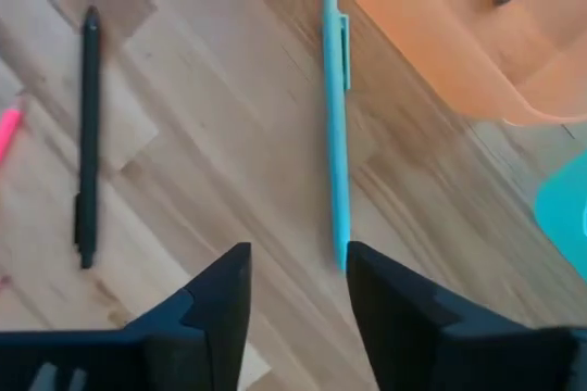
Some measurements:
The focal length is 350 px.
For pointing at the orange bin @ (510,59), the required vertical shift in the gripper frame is up.
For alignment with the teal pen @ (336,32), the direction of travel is right.
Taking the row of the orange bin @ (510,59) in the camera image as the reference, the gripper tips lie below it.
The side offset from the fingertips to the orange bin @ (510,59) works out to 0.110 m right.
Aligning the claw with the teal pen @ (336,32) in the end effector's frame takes 0.023 m right and 0.072 m up.
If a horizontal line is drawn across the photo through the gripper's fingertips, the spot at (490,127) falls above it.
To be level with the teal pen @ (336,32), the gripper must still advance 0.105 m.
